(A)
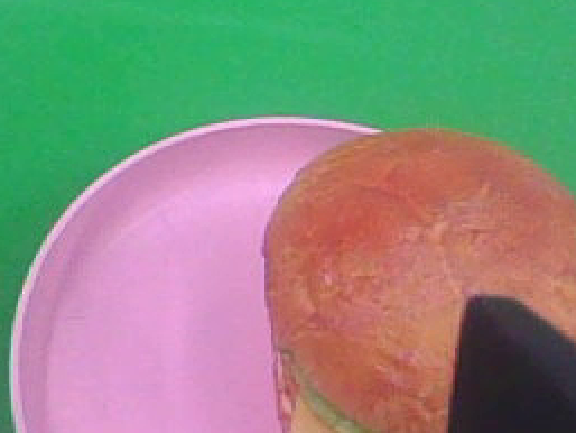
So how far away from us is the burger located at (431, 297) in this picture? It's about 321 millimetres away.
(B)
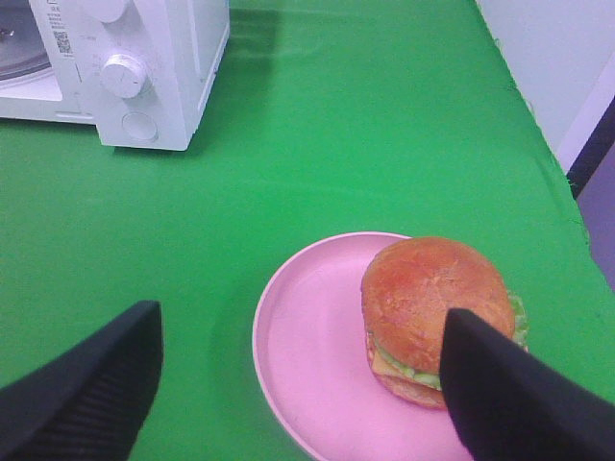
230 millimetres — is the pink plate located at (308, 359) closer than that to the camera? nope
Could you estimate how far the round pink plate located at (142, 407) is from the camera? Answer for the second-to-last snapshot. Its depth is about 382 millimetres.
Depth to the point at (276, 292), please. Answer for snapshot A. Roughly 340 millimetres from the viewpoint.
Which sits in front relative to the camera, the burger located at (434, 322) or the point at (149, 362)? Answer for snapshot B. The point at (149, 362) is the nearer one.
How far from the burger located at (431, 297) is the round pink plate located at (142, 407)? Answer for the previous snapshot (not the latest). Close to 114 millimetres.
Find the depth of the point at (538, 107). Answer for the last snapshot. Maybe 645 millimetres.
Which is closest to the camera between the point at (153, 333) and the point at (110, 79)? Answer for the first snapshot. The point at (153, 333).
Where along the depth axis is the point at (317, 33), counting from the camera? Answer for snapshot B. 774 millimetres.
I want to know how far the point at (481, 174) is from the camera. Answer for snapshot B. The point at (481, 174) sits about 552 millimetres away.
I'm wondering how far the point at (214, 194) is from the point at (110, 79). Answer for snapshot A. 81 millimetres or so.
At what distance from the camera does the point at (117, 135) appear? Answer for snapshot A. That's 461 millimetres.
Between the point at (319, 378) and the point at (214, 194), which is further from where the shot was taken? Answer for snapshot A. The point at (214, 194), by depth.
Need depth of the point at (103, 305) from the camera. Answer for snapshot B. 403 millimetres.
